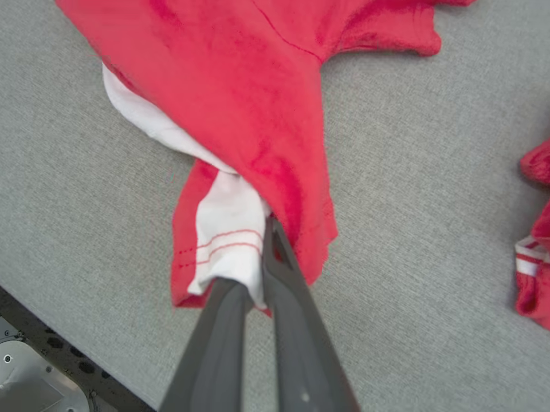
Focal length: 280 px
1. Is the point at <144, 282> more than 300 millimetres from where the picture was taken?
no
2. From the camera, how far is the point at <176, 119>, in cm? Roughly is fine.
about 13 centimetres
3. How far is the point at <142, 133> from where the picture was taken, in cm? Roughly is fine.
about 19 centimetres
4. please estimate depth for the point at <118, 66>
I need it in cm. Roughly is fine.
about 15 centimetres
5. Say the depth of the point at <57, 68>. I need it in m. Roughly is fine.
about 0.19 metres
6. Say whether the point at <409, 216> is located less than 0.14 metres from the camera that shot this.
no
